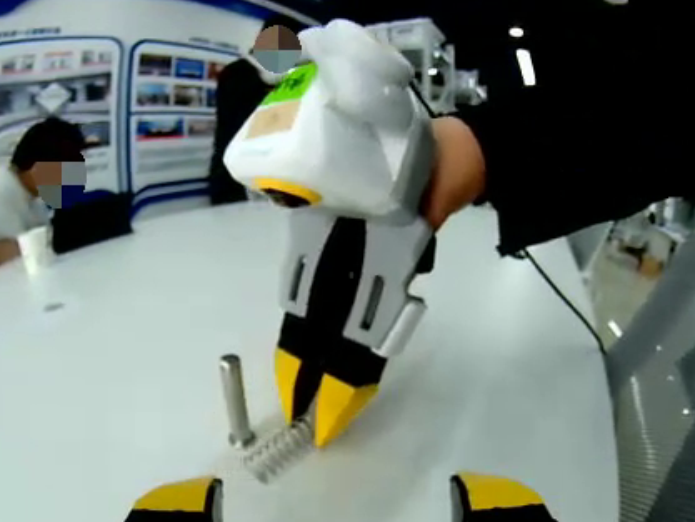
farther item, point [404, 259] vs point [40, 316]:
point [40, 316]
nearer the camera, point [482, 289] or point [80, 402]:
point [80, 402]
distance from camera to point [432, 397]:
23.6 cm
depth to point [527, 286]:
50.1 cm
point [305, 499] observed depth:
14.6 cm
